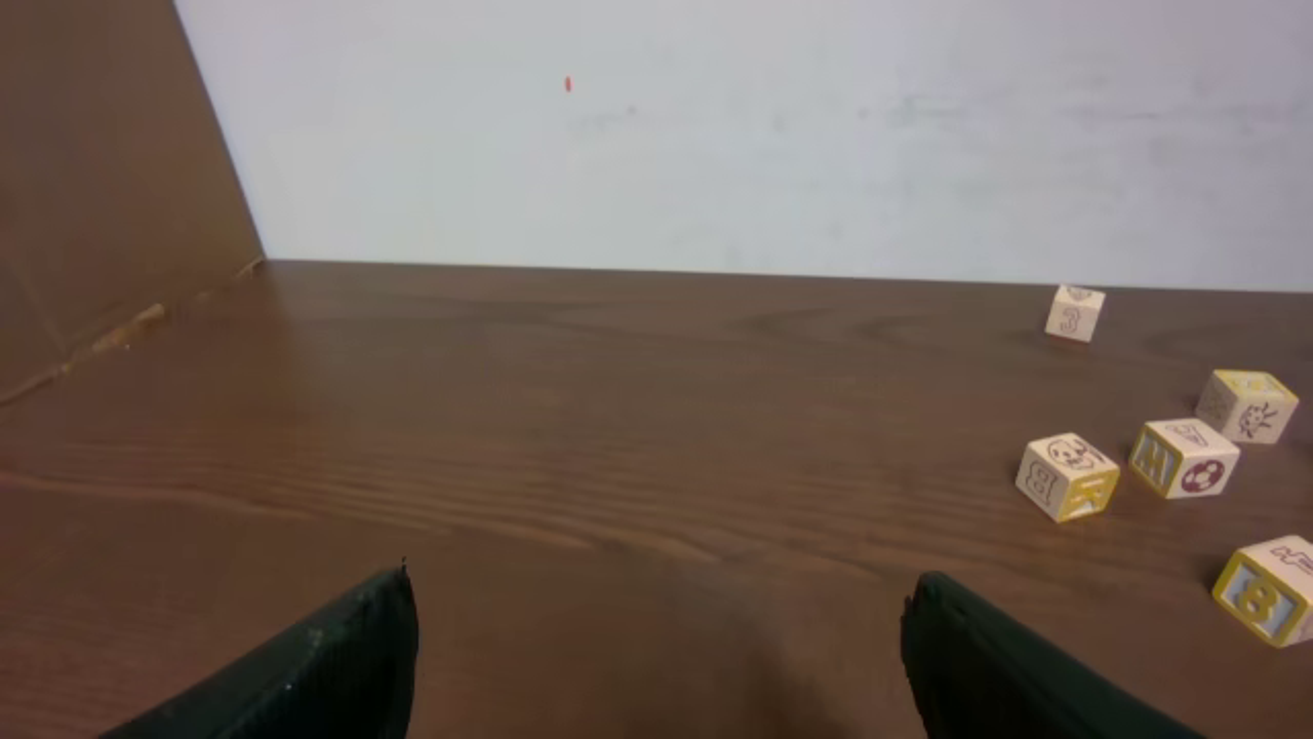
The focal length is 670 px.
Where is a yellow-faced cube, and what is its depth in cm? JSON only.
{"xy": [1264, 584], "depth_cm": 26.5}
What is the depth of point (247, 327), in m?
0.563
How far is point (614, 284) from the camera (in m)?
0.604
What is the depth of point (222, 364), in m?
0.507
